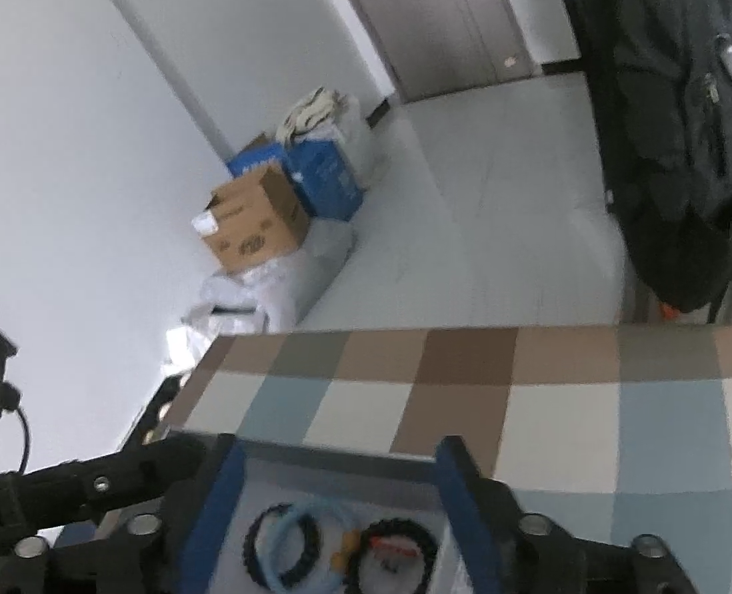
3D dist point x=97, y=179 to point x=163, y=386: 61.5 centimetres.
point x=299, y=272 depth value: 110.0 centimetres.
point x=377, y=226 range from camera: 131.8 centimetres.
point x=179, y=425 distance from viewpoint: 31.5 centimetres.
